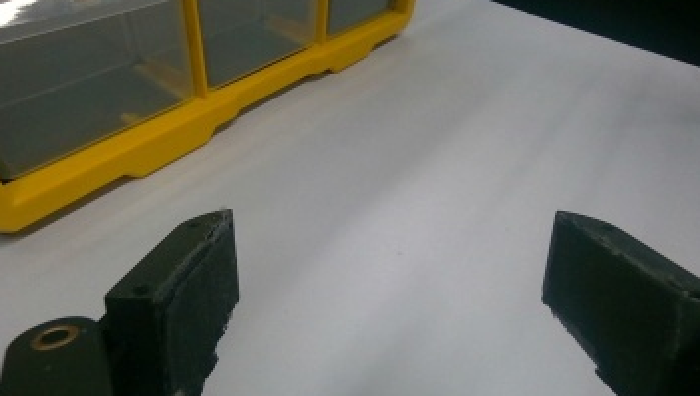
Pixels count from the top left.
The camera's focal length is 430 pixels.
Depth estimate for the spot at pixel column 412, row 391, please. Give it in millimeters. 183
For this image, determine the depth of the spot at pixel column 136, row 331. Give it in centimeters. 7
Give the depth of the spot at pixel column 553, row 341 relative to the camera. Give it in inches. 8
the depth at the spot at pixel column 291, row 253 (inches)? 9
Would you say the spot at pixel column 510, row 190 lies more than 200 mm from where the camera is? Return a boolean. true
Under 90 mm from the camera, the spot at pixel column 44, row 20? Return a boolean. false
